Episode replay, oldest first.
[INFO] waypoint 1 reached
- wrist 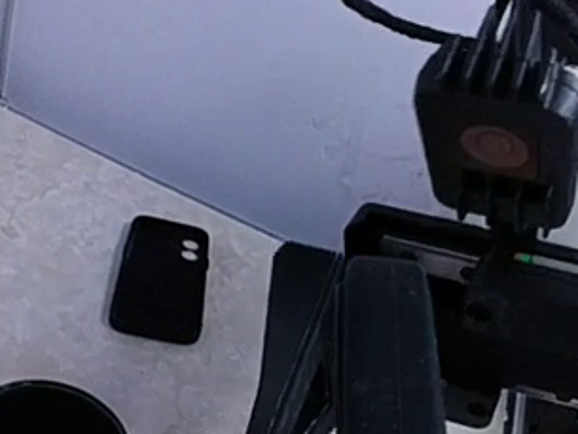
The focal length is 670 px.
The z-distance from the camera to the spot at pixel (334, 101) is 690 mm.
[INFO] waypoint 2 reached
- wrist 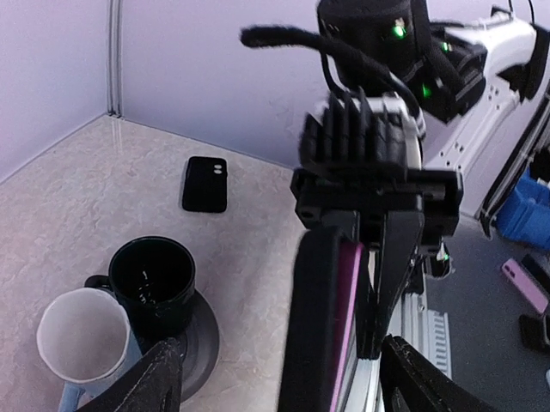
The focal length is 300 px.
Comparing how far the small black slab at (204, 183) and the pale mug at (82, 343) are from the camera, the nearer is the pale mug.
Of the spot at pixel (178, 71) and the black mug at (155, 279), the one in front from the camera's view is the black mug at (155, 279).
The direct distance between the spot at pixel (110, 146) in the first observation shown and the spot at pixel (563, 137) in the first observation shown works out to 747 mm.
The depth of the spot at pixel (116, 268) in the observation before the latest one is 581 mm.
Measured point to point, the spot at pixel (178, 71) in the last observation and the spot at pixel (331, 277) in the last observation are 717 mm apart.
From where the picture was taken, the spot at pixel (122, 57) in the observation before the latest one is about 762 mm away.
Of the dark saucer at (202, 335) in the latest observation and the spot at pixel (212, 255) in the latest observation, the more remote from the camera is the spot at pixel (212, 255) in the latest observation.
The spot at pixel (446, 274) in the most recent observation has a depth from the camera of 483 mm.
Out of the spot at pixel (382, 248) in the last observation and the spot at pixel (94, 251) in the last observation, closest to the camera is the spot at pixel (382, 248) in the last observation.
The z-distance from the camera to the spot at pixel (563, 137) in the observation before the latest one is 130 mm.
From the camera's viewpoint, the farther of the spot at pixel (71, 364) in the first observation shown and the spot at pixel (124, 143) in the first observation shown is the spot at pixel (124, 143) in the first observation shown.
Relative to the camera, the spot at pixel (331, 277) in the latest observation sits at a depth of 77 mm.
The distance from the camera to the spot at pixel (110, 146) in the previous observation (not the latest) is 818 mm.
